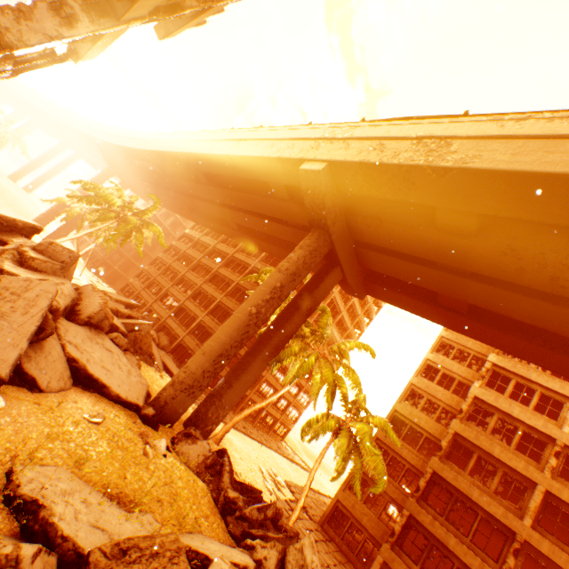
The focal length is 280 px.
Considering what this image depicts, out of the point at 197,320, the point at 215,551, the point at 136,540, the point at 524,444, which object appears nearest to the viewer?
the point at 136,540

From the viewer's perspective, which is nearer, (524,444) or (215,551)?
(215,551)

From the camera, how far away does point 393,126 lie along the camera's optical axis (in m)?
13.7

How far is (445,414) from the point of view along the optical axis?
92.9ft

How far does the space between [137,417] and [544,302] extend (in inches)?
716

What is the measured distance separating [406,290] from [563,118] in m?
11.6

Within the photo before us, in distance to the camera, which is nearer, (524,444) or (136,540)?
(136,540)

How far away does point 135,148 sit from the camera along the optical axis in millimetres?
35719

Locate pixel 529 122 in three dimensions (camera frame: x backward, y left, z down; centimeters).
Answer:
(-1012, -872, -577)

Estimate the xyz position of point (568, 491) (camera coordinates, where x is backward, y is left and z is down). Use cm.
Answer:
(-1597, -1594, 1160)

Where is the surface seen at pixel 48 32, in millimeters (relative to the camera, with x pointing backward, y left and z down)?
(-5480, 4547, -4855)

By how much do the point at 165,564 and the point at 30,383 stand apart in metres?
7.35

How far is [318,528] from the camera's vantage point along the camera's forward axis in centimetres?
2220

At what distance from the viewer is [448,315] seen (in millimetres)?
17641

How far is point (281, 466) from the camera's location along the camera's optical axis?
30.5 m

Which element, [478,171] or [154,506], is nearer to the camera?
[154,506]

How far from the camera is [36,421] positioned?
24.4 ft

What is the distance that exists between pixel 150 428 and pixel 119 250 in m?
50.6

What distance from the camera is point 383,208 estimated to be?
15977 mm

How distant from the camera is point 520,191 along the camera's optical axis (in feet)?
32.1

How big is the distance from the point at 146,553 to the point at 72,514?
2.15 m

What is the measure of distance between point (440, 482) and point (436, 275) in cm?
1369

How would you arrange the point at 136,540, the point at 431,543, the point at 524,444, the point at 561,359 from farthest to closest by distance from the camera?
the point at 524,444, the point at 431,543, the point at 561,359, the point at 136,540
